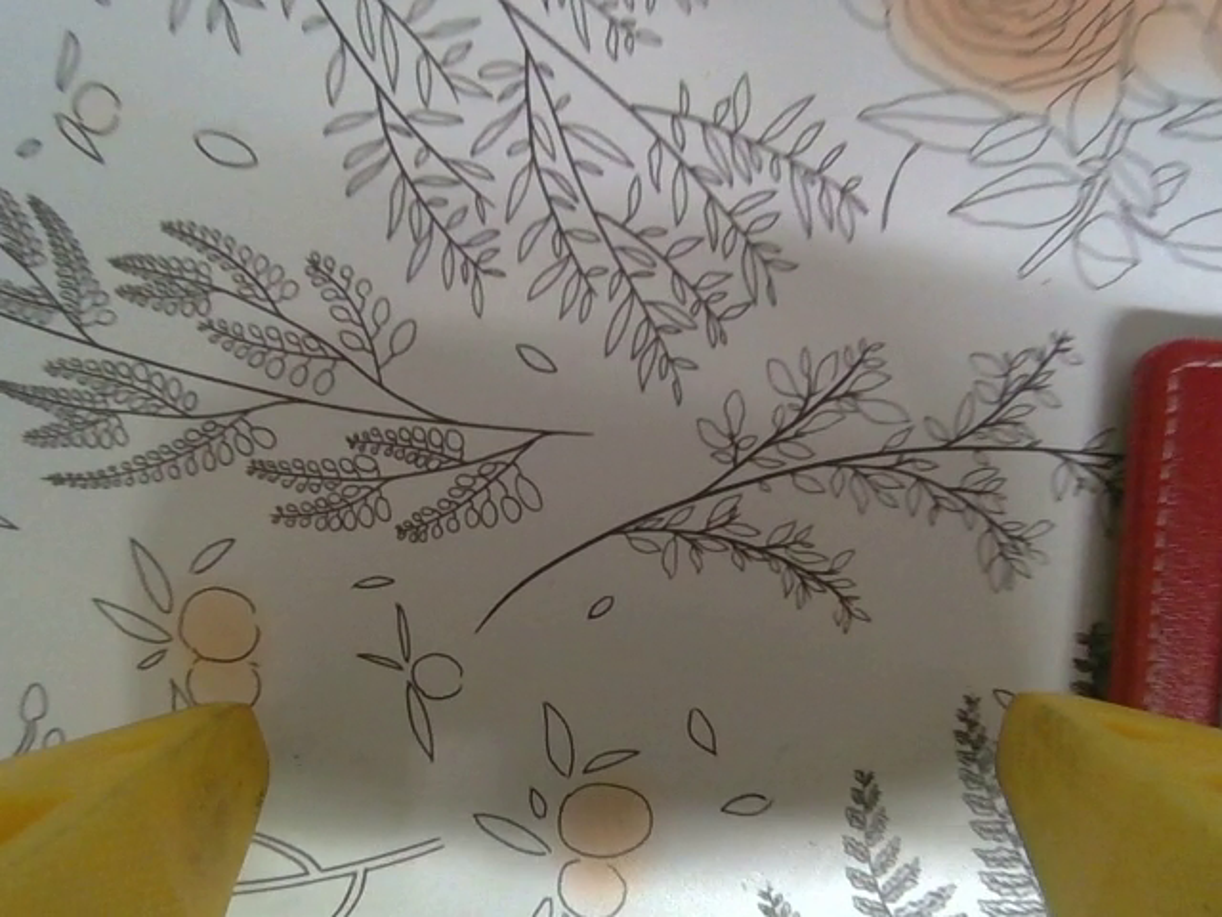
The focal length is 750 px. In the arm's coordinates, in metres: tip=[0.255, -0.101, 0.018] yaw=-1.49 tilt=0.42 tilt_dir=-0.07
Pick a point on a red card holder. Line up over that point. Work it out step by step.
Red card holder: pixel (1169, 612)
Where the gripper would land: (627, 711)
Offset right in the picture ≈ 0.071 m
Offset up in the picture ≈ 0.013 m
Picture right, in the arm's axes = (cos(yaw), sin(yaw)) = (cos(-1.49), sin(-1.49)) = (0.081, -0.997)
Picture up, in the arm's axes = (-sin(yaw), cos(yaw)) = (0.997, 0.081)
Move = offset right * picture right + offset up * picture up = 0.071 * (0.081, -0.997) + 0.013 * (0.997, 0.081) = (0.019, -0.070) m
New position = tip + move = (0.255, -0.101) + (0.019, -0.070) = (0.274, -0.171) m
Length of the move = sqrt(0.019^2 + (-0.070)^2) = 0.073 m
Lined up before the move (within 0.02 m)? 0.073 >= 0.02, so no
